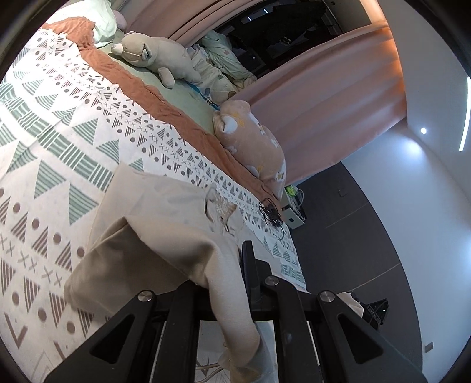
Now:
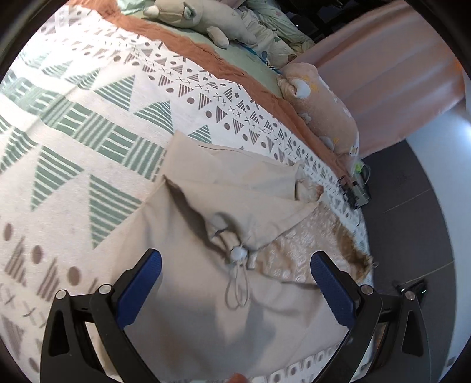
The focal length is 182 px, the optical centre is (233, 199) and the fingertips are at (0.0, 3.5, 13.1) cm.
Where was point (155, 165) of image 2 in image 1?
[107, 182]
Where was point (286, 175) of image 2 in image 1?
[197, 195]
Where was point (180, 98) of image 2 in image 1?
[126, 137]
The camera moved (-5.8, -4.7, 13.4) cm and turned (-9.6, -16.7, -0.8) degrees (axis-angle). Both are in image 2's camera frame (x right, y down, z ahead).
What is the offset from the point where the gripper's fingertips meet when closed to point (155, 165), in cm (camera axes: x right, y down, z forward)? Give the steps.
Same point in image 1: (107, 182)
Lens distortion: too large to triangulate
Depth by eye ≈ 20.3 cm
Right of the camera ≈ -9.5 cm
Down from the camera ≈ -4.2 cm
Offset = (right, down, depth) - fingertips = (-9.5, -4.2, 20.3) - (0.0, 3.5, 13.1) = (-9.5, -7.7, 7.2) cm
Between the fingers? no
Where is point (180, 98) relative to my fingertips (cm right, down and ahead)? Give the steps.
Same point in image 1: (126, 137)
Lens distortion: too large to triangulate
Depth by eye ≈ 27.1 cm
Right of the camera ≈ -9.3 cm
Down from the camera ≈ -17.6 cm
Offset = (right, down, depth) - fingertips = (-9.3, -17.6, 27.1) - (0.0, 3.5, 13.1) = (-9.3, -21.1, 14.0) cm
Between the fingers? no
